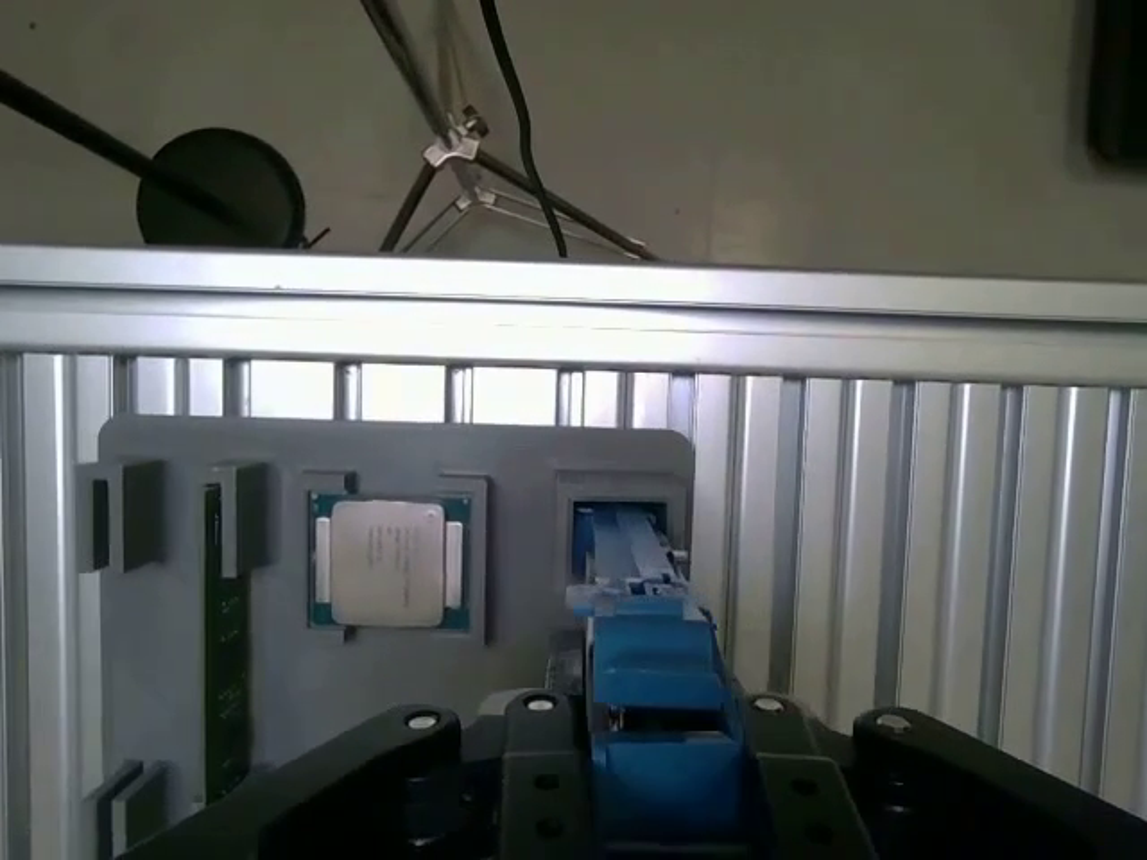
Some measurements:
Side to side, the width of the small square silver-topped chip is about 1.5 inches.
